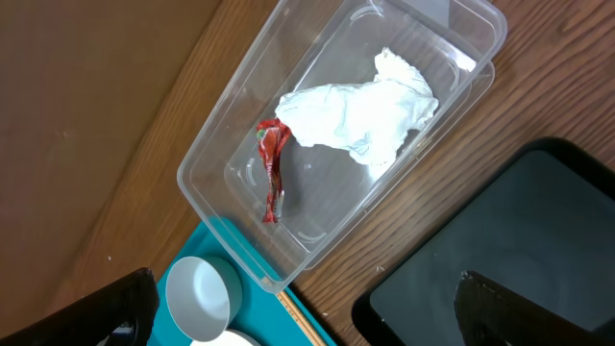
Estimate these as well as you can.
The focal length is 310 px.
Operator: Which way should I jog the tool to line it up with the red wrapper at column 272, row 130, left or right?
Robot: left
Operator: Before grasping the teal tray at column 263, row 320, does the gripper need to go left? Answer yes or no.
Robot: yes
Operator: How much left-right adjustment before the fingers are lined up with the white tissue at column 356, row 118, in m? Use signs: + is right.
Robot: 0.054
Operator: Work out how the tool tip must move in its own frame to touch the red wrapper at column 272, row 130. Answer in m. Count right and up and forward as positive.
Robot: -0.043, -0.046, 0.312
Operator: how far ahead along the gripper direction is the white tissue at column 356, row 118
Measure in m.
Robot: 0.259
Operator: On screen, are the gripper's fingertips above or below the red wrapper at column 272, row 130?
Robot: below
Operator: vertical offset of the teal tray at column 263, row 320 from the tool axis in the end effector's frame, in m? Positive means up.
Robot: -0.307
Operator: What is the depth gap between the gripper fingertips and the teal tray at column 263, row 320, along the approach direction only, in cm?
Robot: 24.4
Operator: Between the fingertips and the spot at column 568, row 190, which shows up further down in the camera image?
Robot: the fingertips
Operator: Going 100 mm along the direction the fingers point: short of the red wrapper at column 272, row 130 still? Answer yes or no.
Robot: yes
